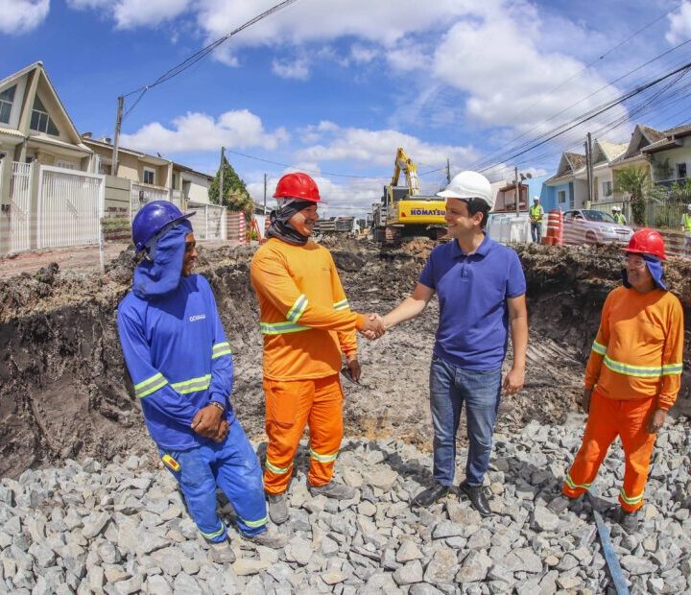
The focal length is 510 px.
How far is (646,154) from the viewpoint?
1077 inches

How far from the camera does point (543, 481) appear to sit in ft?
12.3

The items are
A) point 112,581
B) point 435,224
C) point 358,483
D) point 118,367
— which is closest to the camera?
point 112,581

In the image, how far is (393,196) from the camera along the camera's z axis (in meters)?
20.3

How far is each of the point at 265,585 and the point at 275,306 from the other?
1.54 meters

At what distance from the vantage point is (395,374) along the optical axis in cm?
742

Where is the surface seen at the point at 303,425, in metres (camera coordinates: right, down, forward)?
(-0.27, 0.82, 3.28)

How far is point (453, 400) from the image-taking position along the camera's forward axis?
10.8 ft

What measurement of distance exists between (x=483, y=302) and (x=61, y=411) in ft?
13.1

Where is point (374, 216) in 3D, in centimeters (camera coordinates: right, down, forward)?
(129, -356, 2252)

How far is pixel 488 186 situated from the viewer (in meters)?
3.17

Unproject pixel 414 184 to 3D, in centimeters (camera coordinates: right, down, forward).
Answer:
(270, -444, 2020)

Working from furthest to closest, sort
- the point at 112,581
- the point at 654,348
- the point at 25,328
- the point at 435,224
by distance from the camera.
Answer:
the point at 435,224
the point at 25,328
the point at 654,348
the point at 112,581

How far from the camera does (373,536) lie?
3148 mm

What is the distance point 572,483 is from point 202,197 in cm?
3650

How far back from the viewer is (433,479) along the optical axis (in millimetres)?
3611

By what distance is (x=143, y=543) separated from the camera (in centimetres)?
289

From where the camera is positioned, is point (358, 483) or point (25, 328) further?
point (25, 328)

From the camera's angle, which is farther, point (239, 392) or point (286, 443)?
point (239, 392)

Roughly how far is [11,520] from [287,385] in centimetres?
173

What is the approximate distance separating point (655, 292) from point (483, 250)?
42.8 inches

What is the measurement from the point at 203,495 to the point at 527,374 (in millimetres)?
6104

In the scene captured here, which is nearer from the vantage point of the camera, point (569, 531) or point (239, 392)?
point (569, 531)
